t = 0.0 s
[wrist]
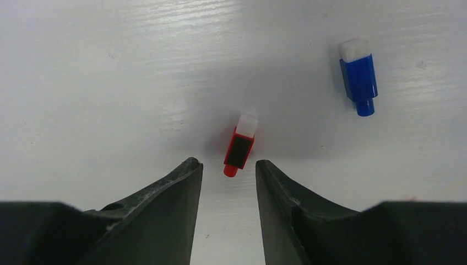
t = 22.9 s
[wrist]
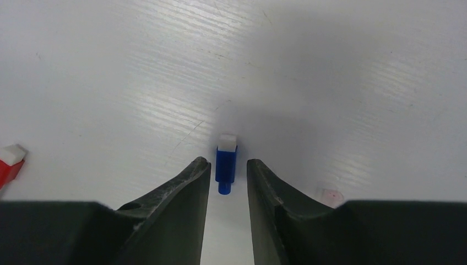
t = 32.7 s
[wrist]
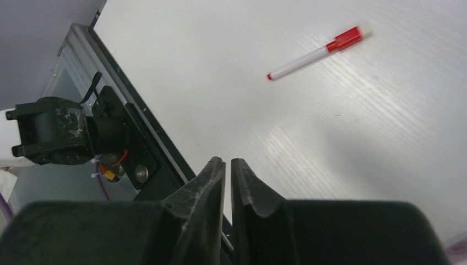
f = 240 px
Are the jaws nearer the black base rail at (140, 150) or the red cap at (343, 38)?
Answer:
red cap
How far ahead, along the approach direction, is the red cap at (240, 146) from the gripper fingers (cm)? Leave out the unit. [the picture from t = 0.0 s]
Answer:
0.5
